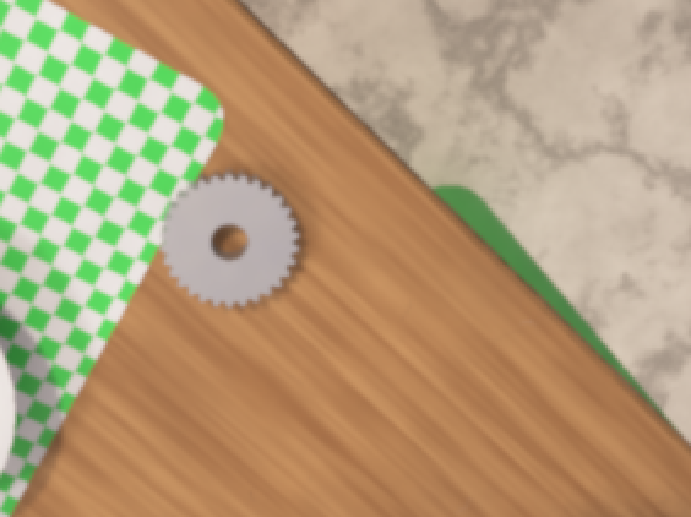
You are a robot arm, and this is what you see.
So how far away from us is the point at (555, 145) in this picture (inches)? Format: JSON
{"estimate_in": 42.3}
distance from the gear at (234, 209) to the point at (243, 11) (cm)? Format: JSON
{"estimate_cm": 6.6}
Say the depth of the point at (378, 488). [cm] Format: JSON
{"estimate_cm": 41.2}
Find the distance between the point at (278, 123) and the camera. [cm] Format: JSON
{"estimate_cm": 36.2}
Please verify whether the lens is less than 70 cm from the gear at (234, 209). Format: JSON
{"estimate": true}
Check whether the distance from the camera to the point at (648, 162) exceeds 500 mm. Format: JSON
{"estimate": true}
